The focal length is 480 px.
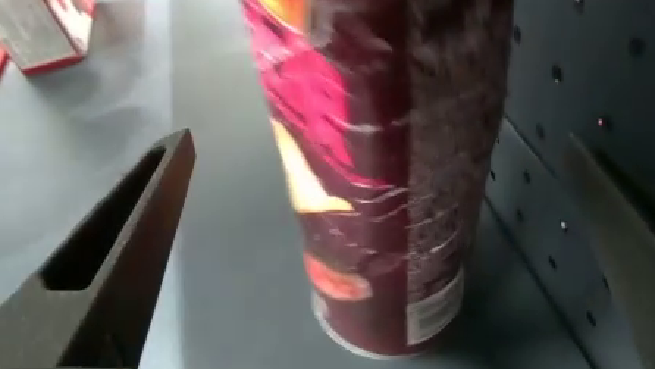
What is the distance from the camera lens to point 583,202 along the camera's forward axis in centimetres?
11.0

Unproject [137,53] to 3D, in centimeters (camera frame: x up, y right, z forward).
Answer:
(10.7, -15.5, 39.3)

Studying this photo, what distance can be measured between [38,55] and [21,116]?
56 mm

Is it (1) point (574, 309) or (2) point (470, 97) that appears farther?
(1) point (574, 309)

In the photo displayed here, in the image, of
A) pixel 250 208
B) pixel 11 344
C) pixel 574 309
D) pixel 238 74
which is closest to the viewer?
pixel 11 344

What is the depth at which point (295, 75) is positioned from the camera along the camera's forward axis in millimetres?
106

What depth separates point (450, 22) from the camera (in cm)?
9.2

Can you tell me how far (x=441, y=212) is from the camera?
5.24 inches

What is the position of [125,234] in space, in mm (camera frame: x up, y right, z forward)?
(-9, -36, 89)

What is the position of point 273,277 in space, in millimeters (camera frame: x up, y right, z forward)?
(-45, -26, 239)

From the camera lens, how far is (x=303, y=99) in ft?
0.359

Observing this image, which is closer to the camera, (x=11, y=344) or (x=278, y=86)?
(x=11, y=344)

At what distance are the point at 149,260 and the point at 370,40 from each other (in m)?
0.062

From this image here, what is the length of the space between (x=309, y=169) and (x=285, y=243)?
129 mm

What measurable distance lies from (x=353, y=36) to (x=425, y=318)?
119 millimetres

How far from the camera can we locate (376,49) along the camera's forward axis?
0.094 m

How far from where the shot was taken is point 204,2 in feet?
1.423

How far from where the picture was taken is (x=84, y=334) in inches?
2.91

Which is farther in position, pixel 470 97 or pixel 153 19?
pixel 153 19

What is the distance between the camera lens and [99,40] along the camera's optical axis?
1.365ft

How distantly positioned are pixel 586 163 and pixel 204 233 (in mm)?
202

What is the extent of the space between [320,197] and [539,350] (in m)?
0.128

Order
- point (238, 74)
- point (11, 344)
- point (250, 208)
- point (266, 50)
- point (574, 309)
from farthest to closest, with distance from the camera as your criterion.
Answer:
1. point (238, 74)
2. point (250, 208)
3. point (574, 309)
4. point (266, 50)
5. point (11, 344)
